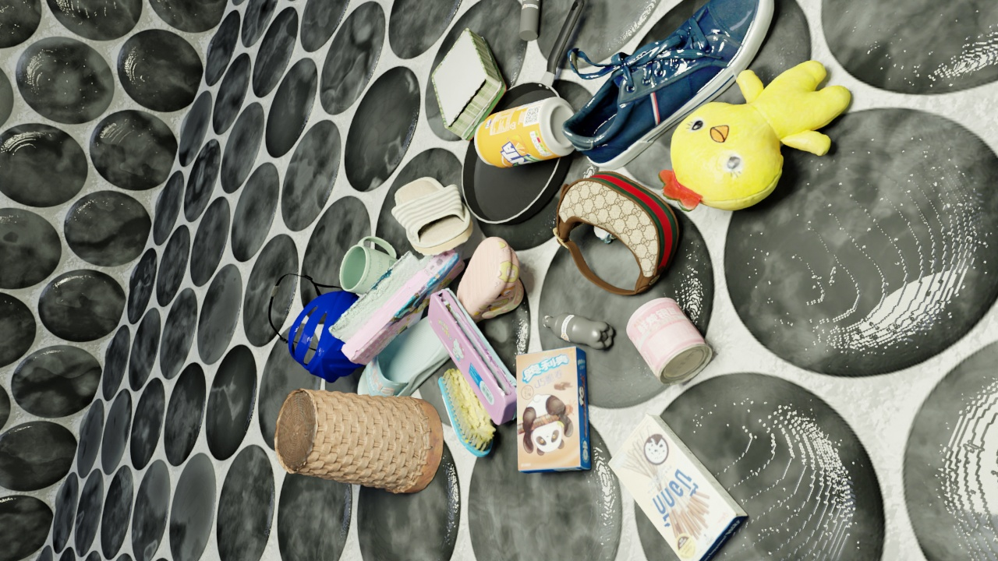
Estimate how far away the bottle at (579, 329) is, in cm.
92.2
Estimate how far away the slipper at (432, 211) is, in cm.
115.8
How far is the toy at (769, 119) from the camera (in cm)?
76.9
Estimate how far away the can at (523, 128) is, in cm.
100.0
